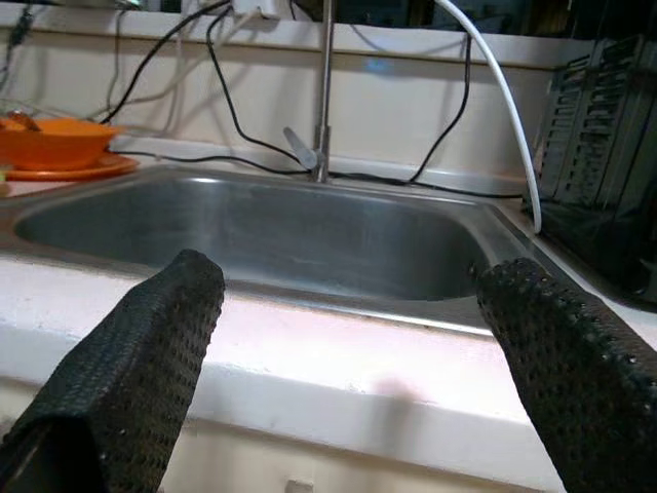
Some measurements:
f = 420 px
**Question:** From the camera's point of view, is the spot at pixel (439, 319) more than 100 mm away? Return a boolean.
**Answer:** True

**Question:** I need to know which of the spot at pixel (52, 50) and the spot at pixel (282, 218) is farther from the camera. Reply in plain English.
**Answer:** It would be the spot at pixel (52, 50).

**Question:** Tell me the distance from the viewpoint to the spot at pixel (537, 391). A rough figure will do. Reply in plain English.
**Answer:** Close to 80 mm.

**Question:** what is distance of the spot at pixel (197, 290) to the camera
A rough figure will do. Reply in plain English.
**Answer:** Maybe 87 mm.

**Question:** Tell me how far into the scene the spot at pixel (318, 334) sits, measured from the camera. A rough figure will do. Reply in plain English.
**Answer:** The camera is 226 mm from the spot at pixel (318, 334).

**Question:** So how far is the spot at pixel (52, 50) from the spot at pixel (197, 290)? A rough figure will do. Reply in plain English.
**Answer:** Just about 904 mm.

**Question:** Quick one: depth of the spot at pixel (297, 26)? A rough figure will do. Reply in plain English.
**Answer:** 635 mm, roughly.

